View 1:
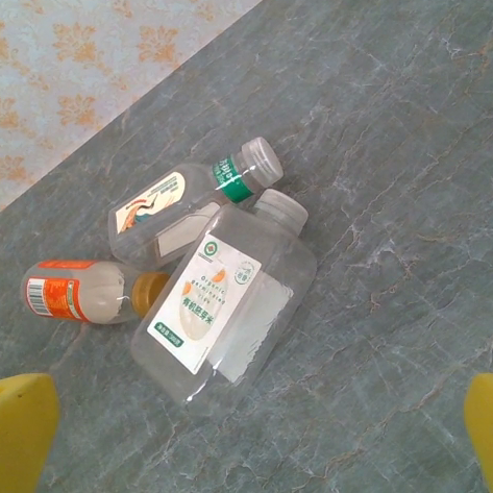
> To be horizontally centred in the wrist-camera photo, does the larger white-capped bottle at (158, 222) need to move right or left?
Right.
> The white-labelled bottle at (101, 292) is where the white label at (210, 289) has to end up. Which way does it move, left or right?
Left.
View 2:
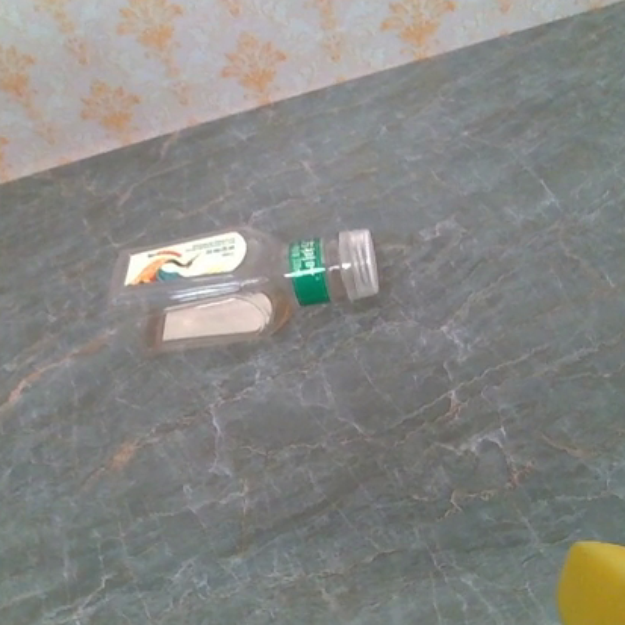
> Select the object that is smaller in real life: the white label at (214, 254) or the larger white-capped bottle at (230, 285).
The white label.
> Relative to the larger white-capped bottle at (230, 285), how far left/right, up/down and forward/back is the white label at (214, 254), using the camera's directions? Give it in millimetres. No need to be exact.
10mm to the left, 19mm up and 8mm forward.
